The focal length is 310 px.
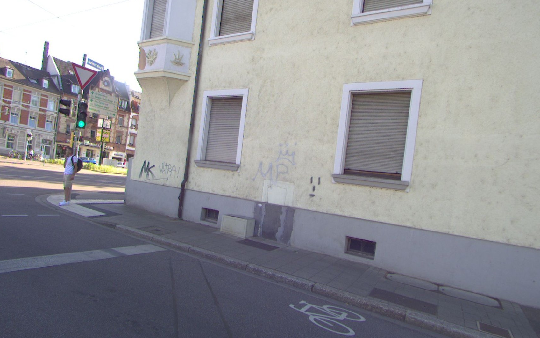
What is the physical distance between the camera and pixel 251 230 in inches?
294

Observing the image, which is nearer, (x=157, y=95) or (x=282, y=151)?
(x=282, y=151)

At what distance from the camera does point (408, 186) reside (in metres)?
6.10

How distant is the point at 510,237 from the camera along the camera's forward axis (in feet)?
17.6

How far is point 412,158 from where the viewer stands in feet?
20.3

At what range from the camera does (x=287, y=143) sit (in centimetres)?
753

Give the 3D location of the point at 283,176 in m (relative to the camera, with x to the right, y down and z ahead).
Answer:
(0.31, 0.17, 7.51)

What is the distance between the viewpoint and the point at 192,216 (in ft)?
28.4

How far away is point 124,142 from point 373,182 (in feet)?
221

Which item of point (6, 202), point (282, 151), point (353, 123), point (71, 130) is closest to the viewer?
point (353, 123)

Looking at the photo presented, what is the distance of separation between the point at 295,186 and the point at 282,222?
85cm

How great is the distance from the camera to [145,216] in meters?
8.89

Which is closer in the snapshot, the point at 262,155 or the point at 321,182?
the point at 321,182

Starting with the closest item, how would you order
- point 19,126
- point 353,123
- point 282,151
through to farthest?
1. point 353,123
2. point 282,151
3. point 19,126

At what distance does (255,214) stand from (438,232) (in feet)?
12.9

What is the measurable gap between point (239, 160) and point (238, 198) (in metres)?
0.94

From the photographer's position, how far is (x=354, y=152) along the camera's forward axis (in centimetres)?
689

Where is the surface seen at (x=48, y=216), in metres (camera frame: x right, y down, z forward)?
(-5.45, 1.12, 7.49)

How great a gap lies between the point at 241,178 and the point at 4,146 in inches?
2209

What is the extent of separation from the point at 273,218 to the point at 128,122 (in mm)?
66202

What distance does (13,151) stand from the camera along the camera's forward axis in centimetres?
4805

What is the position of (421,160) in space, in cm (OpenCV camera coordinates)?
(288, -15, 610)

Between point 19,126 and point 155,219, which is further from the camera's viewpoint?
point 19,126
